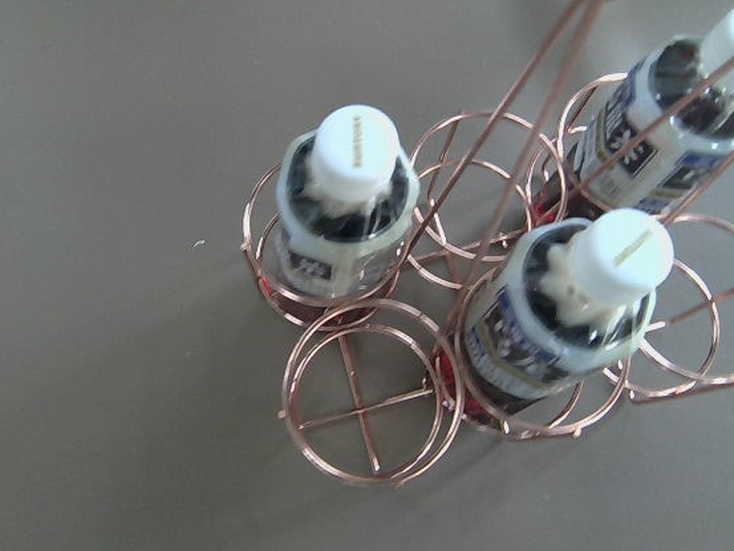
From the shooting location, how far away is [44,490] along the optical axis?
1.225 feet

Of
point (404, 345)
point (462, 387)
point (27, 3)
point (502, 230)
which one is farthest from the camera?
point (27, 3)

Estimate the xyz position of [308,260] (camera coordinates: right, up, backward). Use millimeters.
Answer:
(-28, 7, -297)

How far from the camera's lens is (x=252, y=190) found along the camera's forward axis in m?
0.440

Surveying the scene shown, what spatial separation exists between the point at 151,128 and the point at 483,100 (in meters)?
0.250

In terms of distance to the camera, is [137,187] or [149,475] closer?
[149,475]

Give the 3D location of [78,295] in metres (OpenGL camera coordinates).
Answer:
(-0.194, -0.013, -0.411)

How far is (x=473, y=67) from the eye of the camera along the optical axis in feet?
1.591

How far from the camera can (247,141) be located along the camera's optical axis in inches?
17.84

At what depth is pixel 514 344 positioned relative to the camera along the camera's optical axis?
281 millimetres

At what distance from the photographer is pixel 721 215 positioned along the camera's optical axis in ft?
1.515

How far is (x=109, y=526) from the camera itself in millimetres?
370

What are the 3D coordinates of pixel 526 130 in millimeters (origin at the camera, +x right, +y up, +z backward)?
(119, 108, -469)

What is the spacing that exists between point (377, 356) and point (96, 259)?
0.204m

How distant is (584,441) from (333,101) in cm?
29.9

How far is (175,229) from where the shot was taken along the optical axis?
0.429 metres

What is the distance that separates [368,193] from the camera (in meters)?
0.256

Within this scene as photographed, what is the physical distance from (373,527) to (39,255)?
288mm

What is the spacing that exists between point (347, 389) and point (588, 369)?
0.577ft

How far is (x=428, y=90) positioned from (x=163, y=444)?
317 mm

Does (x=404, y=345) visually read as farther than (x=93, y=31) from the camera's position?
No

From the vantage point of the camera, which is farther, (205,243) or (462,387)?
(205,243)

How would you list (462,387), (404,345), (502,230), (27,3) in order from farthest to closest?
(27,3) → (502,230) → (404,345) → (462,387)
